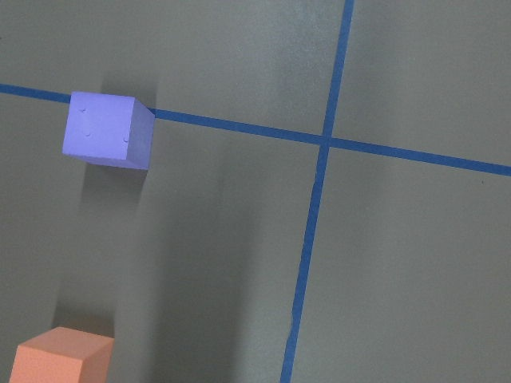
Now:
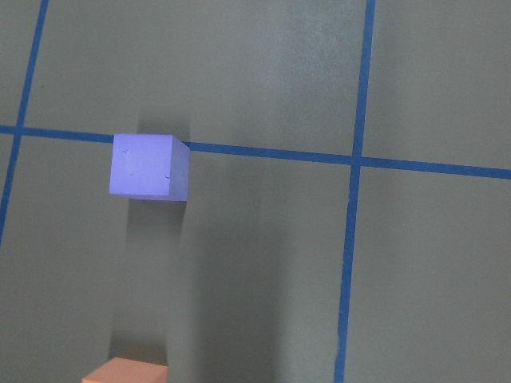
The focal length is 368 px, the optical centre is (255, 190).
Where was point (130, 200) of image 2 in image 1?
[88, 164]
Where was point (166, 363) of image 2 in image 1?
[113, 335]
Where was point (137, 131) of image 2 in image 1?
[99, 92]
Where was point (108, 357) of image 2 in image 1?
[51, 326]
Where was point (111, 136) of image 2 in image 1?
[70, 94]
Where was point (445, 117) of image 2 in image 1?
[418, 104]
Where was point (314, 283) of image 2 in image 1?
[273, 262]
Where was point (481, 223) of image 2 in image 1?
[443, 212]
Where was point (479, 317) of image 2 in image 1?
[433, 307]
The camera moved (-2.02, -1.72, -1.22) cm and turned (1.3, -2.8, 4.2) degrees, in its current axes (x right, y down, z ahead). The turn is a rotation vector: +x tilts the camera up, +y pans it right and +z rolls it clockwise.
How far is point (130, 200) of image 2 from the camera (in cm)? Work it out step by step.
Match in image 1: (88, 164)
Lens distortion: small
Without the rotation = (88, 164) rotated by (-1.3, 2.8, -4.2) degrees = (108, 184)
Parallax in x = 108 - 130 = -22 px
Pixels from centre = 108 - 255 = -147 px
Depth = (focal length * move right - pixels from centre * move ahead) / parallax = (368 * (-2.02) - (-147) * (-1.22)) / (-22) = (-743.36 - 179.34) / (-22) = -922.7 / (-22) = 41.9 cm
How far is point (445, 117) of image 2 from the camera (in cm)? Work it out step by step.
Match in image 1: (418, 104)
Lens distortion: small
Without the rotation = (418, 104) rotated by (-1.3, 2.8, -4.2) degrees = (432, 98)
Parallax in y = 98 - 117 = -19 px
Pixels from centre = 98 - 190 = -92 px
Depth = (focal length * move down - pixels from centre * move ahead) / parallax = (368 * (-1.72) - (-92) * (-1.22)) / (-19) = (-632.96 - 112.24) / (-19) = -745.2 / (-19) = 39.2 cm
